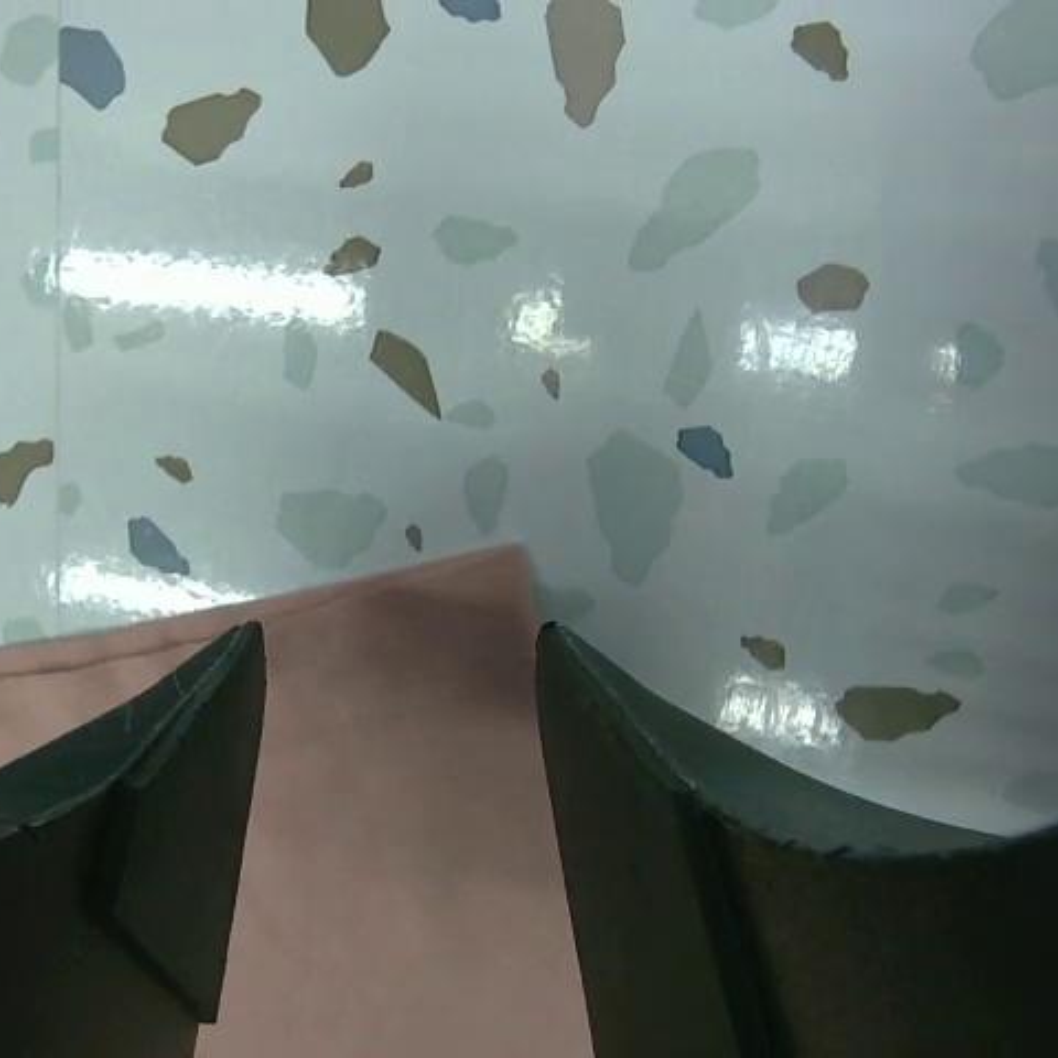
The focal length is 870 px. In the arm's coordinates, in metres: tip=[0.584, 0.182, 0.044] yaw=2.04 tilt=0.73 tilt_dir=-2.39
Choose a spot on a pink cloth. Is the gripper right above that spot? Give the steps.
Pink cloth: at (400, 926)
Spot straight below the gripper: (423, 617)
Gap right in the image ≈ -0.006 m
Gap up in the image ≈ -0.071 m
Image right, in the arm's axes = (cos(yaw), sin(yaw)) = (cos(2.04), sin(2.04)) = (-0.452, 0.892)
Image up, in the arm's axes = (-sin(yaw), cos(yaw)) = (-0.892, -0.452)
Move = gap right × image right + gap up × image up = -0.006 × (-0.452, 0.892) + (-0.071) × (-0.892, -0.452) = (0.066, 0.027) m
Goal = tip + move = (0.584, 0.182) + (0.066, 0.027) = (0.650, 0.209) m
Length of the move = √(0.066² + 0.027²) = 0.071 m
Lined up (within 0.02 m)? 0.071 ≥ 0.02, so no
